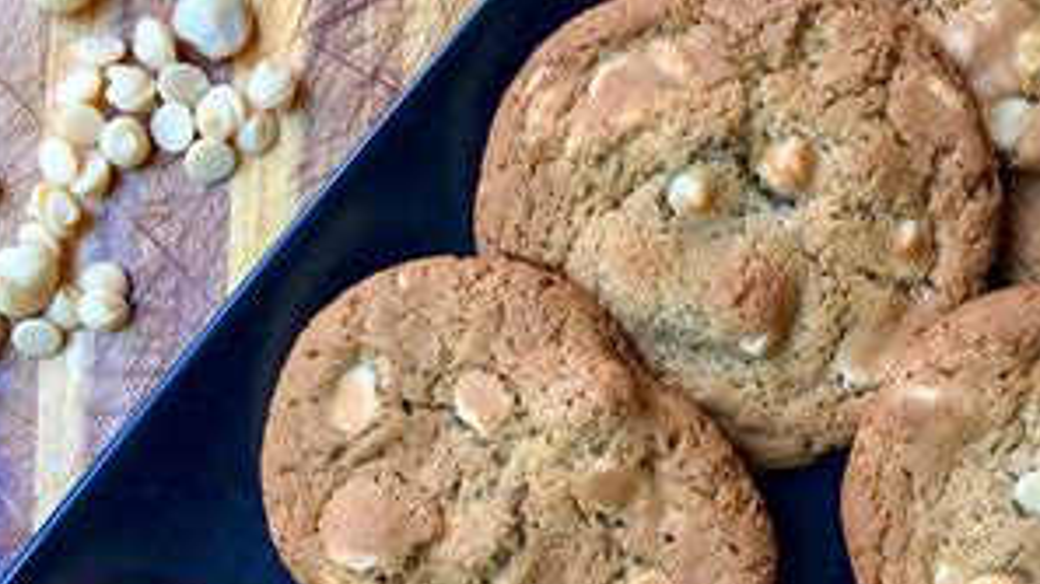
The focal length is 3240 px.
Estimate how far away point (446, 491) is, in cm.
52.0
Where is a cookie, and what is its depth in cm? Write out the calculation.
Location: (751, 190)
Endpoints: (527, 71), (954, 302)
Size in pixels = √((954 - 527)² + (302 - 71)²) = 485 px
Real size ≈ 7.8 cm
Depth = focal length · real size / size in pixels = 3240 · 7.8 / 485 = 52.1 cm
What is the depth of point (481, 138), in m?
0.530
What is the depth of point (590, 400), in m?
0.513
